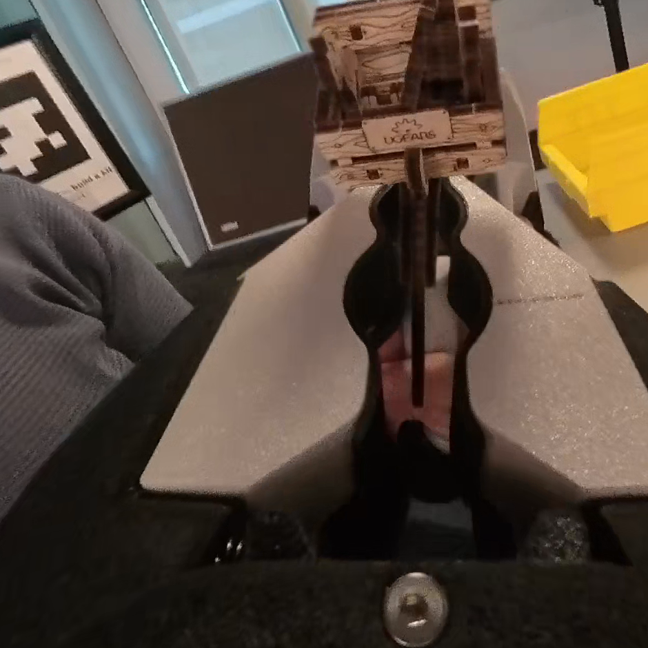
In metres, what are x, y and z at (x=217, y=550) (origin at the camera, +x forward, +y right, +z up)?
(0.068, -0.010, -0.023)

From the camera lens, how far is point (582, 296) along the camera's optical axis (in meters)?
0.086

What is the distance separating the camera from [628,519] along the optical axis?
2.40 inches

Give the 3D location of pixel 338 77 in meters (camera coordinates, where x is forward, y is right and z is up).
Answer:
(0.100, 0.003, 0.047)

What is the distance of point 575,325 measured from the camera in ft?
0.270

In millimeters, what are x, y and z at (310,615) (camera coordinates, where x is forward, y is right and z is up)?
(56, 0, -25)

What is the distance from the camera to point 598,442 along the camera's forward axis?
0.068 meters

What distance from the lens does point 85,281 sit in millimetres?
408

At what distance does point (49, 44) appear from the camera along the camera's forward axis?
0.871 metres

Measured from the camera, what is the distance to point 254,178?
3.092 m

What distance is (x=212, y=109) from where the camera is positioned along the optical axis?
3.019 metres

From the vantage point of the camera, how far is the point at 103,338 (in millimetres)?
407
